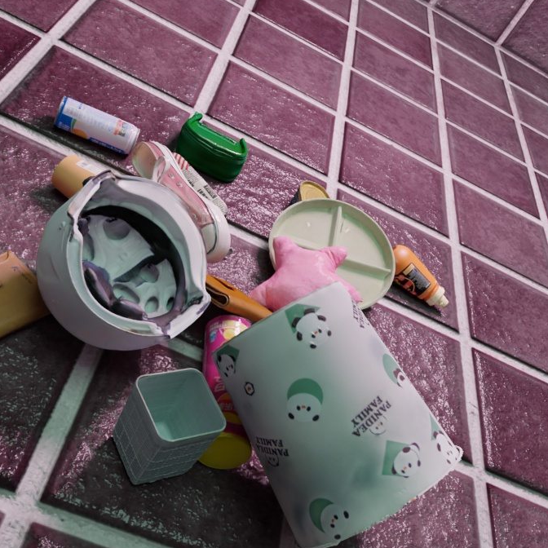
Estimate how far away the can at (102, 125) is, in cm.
126.9
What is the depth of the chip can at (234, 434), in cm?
99.8
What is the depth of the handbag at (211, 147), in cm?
139.3
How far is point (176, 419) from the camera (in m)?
0.836
